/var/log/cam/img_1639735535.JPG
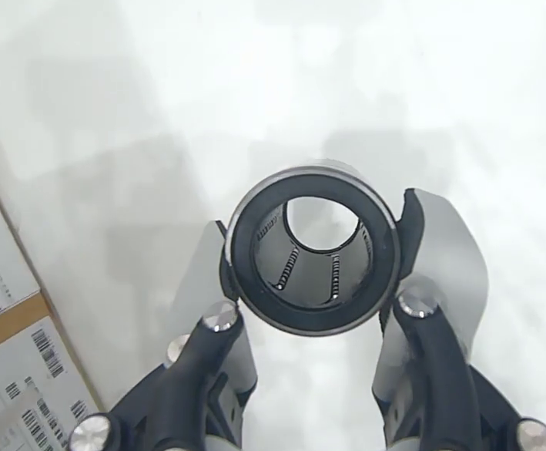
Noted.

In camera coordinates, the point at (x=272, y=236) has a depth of 127 millimetres.
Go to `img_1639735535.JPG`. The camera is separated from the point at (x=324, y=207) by 217 millimetres.
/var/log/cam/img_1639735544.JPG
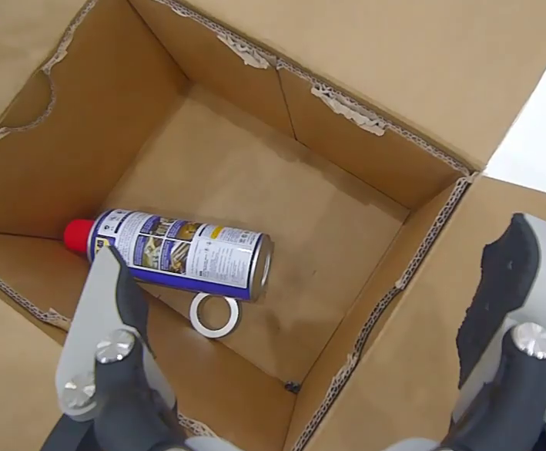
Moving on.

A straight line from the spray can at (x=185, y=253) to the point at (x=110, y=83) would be 168 millimetres long.
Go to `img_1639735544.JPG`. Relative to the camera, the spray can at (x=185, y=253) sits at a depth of 338 millimetres.
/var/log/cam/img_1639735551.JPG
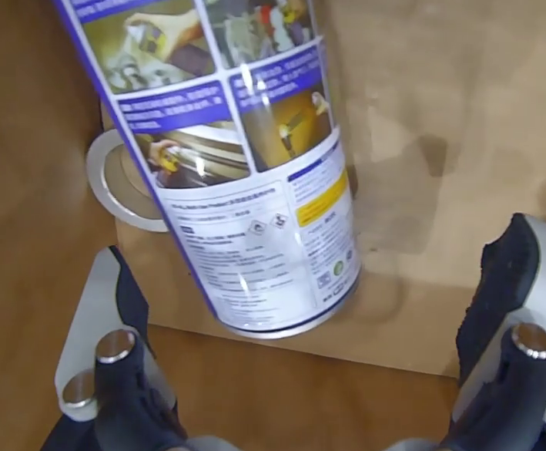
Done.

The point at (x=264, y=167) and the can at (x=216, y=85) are 22 millimetres apart.
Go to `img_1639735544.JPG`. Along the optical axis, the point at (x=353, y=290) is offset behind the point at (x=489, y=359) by 298 millimetres.
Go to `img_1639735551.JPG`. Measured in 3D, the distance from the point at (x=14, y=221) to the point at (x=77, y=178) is 35 millimetres.
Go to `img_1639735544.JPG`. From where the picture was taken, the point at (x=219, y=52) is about 298 millimetres away.
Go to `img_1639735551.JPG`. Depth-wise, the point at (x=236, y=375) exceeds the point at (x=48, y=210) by 77 millimetres.
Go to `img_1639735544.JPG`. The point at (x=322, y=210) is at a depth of 388 millimetres.
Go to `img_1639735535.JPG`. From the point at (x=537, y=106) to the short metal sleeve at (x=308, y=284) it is 166 millimetres.
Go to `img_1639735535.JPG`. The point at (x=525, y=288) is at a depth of 204 millimetres.
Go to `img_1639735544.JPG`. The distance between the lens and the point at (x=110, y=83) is 350 millimetres.
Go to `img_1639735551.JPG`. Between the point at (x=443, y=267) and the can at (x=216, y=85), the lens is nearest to the can at (x=216, y=85).
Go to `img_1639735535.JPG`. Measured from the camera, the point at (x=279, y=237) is 135 millimetres away.
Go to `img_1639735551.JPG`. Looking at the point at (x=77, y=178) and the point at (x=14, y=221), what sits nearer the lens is the point at (x=14, y=221).
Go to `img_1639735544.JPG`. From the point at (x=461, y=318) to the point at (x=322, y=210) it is 213 millimetres.
